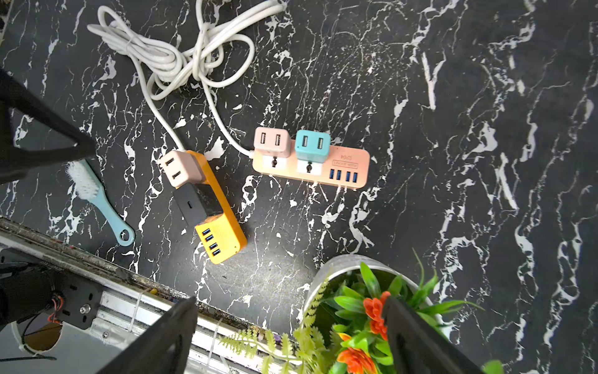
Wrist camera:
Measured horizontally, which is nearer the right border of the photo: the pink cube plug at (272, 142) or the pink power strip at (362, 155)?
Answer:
the pink power strip
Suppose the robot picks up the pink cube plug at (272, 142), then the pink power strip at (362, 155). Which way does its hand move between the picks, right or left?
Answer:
right
